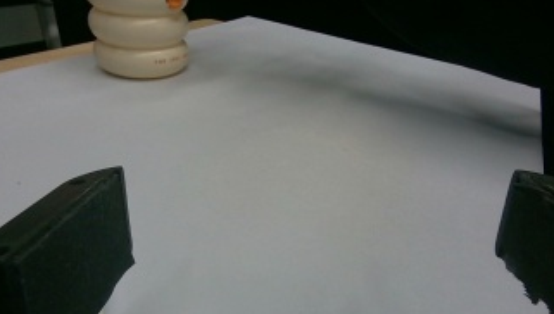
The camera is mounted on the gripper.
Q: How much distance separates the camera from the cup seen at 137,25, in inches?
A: 14.8 in
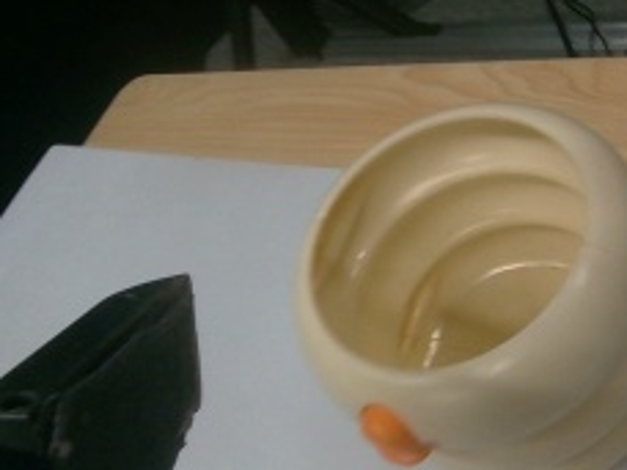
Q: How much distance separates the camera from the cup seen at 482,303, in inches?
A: 9.0 in
